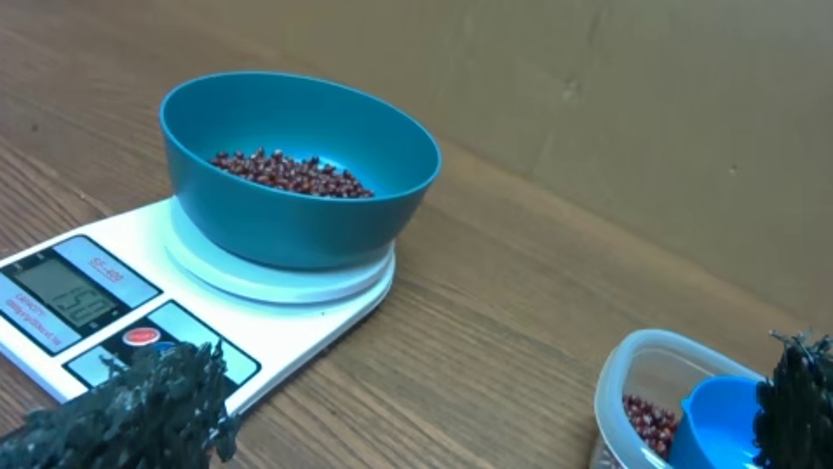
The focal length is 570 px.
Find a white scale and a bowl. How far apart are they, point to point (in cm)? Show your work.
White scale: at (128, 285), depth: about 30.1 cm
Bowl: at (302, 115), depth: about 42.5 cm
Gap across the image: about 11.4 cm
Depth gap = 42.5 - 30.1 = 12.4 cm
Distance = sqrt(gap across the image^2 + depth gap^2) = sqrt(11.4^2 + 12.4^2) = 16.8 cm
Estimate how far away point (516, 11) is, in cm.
62.8
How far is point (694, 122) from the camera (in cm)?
58.4
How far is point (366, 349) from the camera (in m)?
0.35
